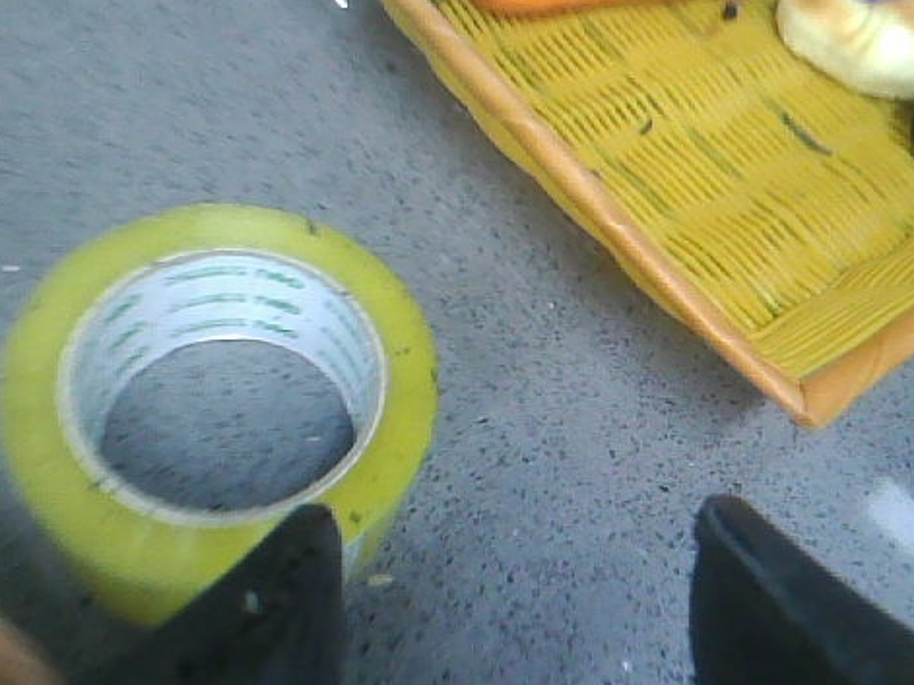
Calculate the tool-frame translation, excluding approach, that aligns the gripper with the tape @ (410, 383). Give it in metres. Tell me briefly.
Shift 0.028 metres left and 0.035 metres down.
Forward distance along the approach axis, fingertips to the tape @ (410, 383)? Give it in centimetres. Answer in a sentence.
In the gripper's forward direction, the gap from the tips to the tape @ (410, 383) measures 15.4 centimetres.
